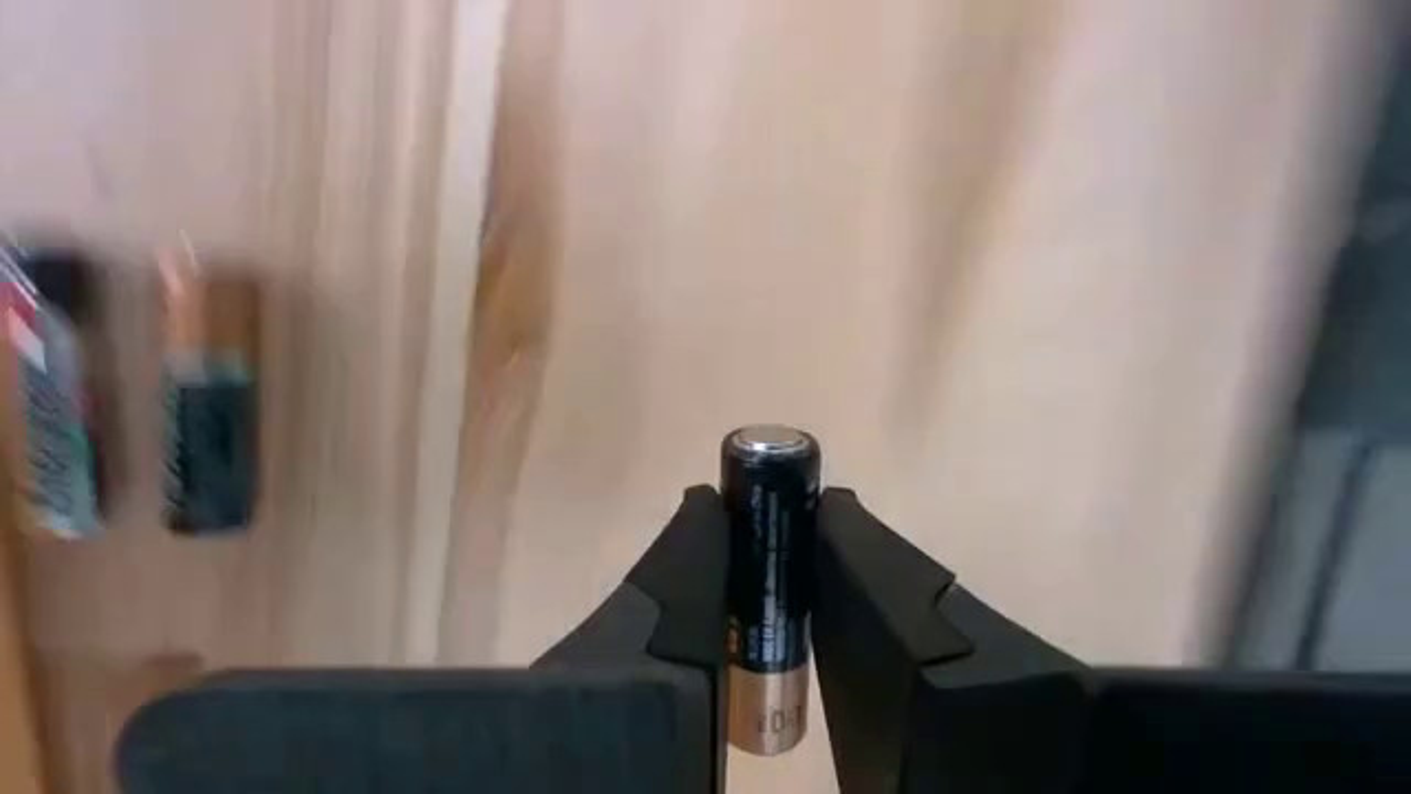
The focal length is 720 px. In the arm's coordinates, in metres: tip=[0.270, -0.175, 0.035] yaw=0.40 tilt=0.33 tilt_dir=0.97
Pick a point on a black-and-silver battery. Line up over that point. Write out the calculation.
Black-and-silver battery: pixel (772, 459)
Going straight down, the gripper lands at: (695, 452)
Gap right in the picture ≈ -0.006 m (as if seen from straight overhead; perspective puts the point's pixel right of the landing spot)
Gap up in the picture ≈ 0.014 m
Picture right, in the arm's axes = (cos(yaw), sin(yaw)) = (cos(0.40), sin(0.40)) = (0.921, 0.389)
Picture up, in the arm's axes = (-sin(yaw), cos(yaw)) = (-0.389, 0.921)
Move = gap right × picture right + gap up × picture up = -0.006 × (0.921, 0.389) + 0.014 × (-0.389, 0.921) = (-0.011, 0.011) m
Target = tip + move = (0.270, -0.175) + (-0.011, 0.011) = (0.259, -0.164) m
Length of the move = √((-0.011)² + 0.011²) = 0.016 m
Lined up already (within 0.02 m)? 0.016 < 0.02, so yes
